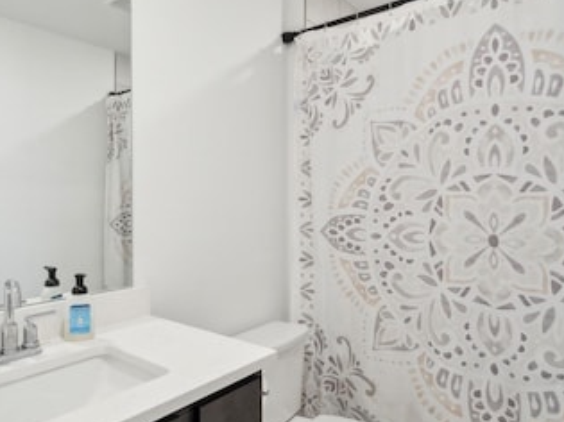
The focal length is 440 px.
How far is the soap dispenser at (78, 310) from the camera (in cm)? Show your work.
Edges: (78, 272), (78, 339)
True size ≈ 19.2 cm
Size in pixels = 339 − 272 = 67 px
Depth = focal length × true size / size in pixels = 440 × 19.2 / 67 = 126.1 cm
